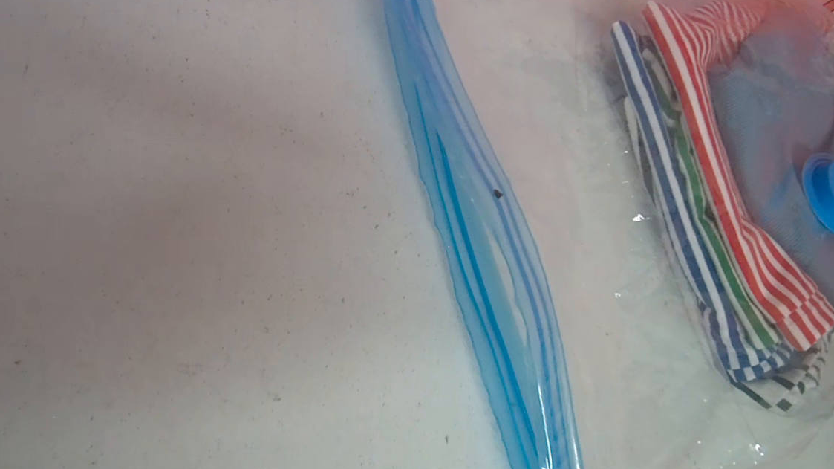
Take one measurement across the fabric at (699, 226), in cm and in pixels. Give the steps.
Actual size ≈ 21.6 cm
Endpoints: (626, 101), (799, 399)
Size in pixels = √((799 − 626)² + (399 − 101)²) = 345 px
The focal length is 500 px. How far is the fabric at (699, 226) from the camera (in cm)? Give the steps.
Distance from the camera = focal length × actual size / size in pixels = 500 × 21.6 / 345 = 31.3 cm
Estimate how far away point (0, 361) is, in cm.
14.0
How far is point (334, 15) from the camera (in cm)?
22.0
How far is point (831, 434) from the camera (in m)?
0.339
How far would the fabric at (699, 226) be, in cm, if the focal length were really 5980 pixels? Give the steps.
Distance from the camera = focal length × actual size / size in pixels = 5980 × 21.6 / 345 = 374.4 cm
